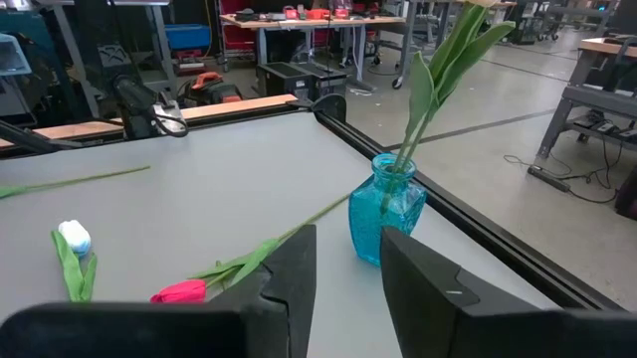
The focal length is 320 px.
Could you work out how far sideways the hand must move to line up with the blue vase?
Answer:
4.2 cm right
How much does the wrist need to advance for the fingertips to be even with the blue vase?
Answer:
20.9 cm
